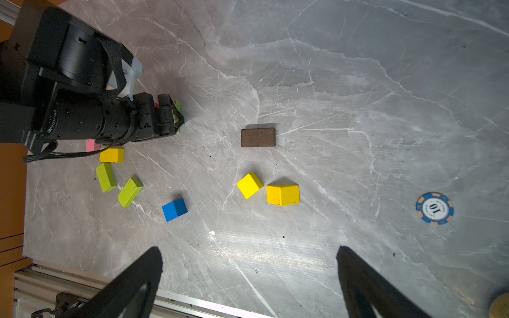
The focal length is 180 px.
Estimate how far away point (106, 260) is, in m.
0.427
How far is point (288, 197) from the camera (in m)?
0.287
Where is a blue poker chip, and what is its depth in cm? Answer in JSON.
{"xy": [435, 208], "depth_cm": 24.2}
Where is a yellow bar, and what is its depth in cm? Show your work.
Pixel: (112, 155)
Opposite edges: (99, 154), (124, 155)
Size in pixels = √((124 - 99)² + (155 - 154)²) = 25 px
Real size ≈ 6.2 cm
Depth = focal length · real size / size in pixels = 180 · 6.2 / 25 = 44.6 cm
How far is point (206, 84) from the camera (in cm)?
36.4
